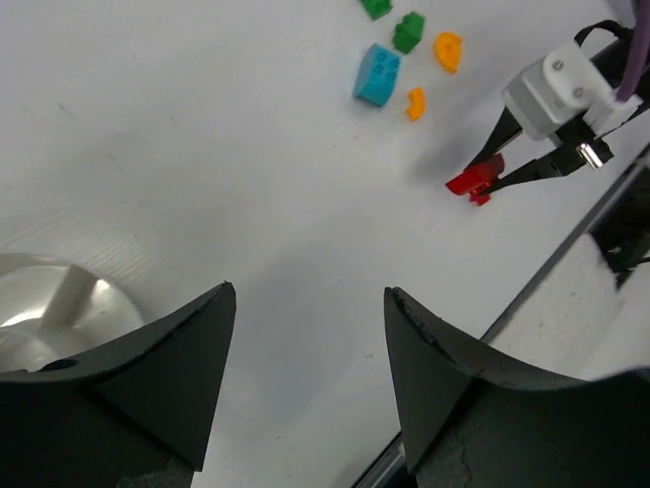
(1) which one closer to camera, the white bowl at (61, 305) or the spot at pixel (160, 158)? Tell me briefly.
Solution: The white bowl at (61, 305), it seems.
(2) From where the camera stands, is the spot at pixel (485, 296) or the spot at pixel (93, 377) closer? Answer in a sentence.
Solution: It's the spot at pixel (93, 377).
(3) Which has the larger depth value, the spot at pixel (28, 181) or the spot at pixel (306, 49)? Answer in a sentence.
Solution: I think the spot at pixel (306, 49).
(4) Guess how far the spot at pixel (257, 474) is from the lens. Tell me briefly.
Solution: Looks like 354 millimeters.
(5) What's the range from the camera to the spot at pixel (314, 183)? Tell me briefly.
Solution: Depth: 410 millimeters.
